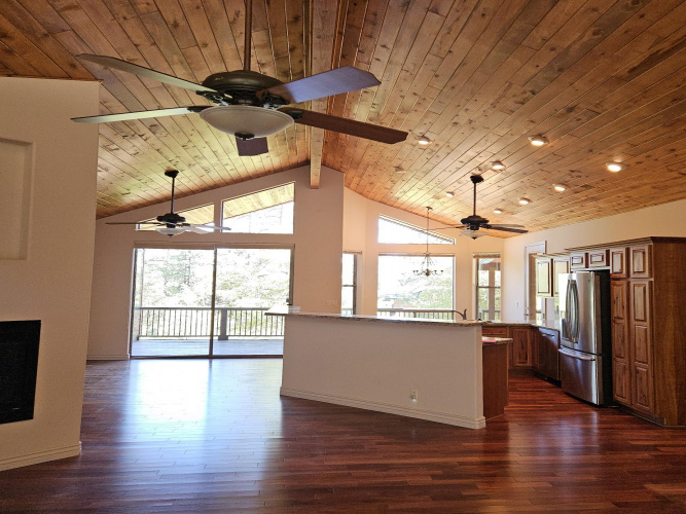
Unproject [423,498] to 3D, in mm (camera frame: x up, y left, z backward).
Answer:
(-1449, -485, -3114)

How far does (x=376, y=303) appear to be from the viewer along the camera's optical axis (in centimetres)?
987

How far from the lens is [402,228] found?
33.1 feet

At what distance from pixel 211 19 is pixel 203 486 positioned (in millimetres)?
3013

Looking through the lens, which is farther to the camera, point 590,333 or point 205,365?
point 205,365

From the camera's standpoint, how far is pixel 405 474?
352 cm

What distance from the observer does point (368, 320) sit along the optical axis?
5.47 meters

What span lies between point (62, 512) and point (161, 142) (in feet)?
13.3

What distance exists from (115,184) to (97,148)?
3.16 metres

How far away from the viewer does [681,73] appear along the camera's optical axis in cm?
294

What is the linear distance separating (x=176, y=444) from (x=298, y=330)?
215 centimetres

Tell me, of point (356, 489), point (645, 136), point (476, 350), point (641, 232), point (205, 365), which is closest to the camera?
point (356, 489)

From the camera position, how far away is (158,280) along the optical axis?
933 centimetres

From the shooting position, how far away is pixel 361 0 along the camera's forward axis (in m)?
3.38

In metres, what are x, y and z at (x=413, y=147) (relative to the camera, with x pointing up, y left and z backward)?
(1.25, -0.82, -5.93)

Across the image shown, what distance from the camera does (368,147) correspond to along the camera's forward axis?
6.79m

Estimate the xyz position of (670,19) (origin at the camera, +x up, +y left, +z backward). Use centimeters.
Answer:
(121, -166, -252)

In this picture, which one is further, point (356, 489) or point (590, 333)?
point (590, 333)

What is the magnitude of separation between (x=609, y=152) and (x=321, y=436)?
11.4ft

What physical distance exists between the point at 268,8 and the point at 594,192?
391 centimetres

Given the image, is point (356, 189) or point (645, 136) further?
point (356, 189)

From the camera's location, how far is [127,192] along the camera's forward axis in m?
7.80

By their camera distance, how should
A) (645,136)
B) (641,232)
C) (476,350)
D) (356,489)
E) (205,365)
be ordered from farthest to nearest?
(205,365) → (641,232) → (476,350) → (645,136) → (356,489)
